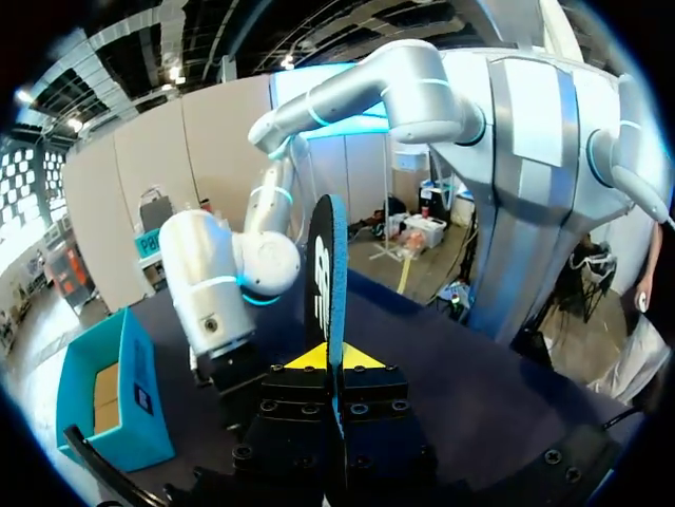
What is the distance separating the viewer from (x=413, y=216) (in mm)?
2478

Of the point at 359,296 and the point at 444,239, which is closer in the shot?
the point at 359,296

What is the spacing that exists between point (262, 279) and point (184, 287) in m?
0.114

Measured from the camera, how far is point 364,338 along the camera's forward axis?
0.458 meters

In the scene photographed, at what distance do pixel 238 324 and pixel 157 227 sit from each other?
1.479 meters

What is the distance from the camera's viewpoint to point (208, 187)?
1.619 metres

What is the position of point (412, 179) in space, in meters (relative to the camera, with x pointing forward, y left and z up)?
(2.654, -1.003, 1.037)

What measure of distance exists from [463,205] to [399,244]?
47.82 inches

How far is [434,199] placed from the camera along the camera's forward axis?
2285mm

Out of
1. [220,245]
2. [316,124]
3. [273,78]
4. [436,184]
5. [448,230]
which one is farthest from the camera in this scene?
[448,230]

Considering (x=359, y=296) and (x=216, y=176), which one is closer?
(x=359, y=296)

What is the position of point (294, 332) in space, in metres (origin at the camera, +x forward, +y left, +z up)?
(0.493, 0.095, -0.170)

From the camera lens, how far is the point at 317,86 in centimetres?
35.6

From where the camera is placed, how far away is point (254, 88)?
55.55 inches

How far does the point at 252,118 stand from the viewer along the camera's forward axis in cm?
154.6

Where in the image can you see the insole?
[325,265]

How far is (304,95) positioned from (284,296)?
1.685 ft

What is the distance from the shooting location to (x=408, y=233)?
2255 millimetres
